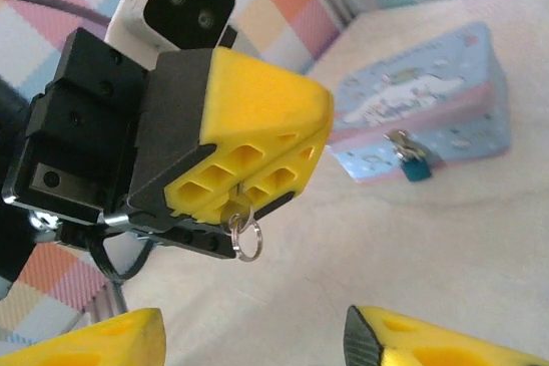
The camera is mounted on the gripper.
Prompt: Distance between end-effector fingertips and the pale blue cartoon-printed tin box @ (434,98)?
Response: 0.352 metres in a straight line.

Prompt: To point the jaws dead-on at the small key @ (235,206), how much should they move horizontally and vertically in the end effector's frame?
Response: Just 0.006 metres to the left and 0.003 metres up.

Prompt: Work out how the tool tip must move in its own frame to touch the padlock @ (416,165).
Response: Measured from the fingertips in the gripper frame, the padlock @ (416,165) lies 0.171 metres to the right, 0.096 metres down and 0.306 metres forward.

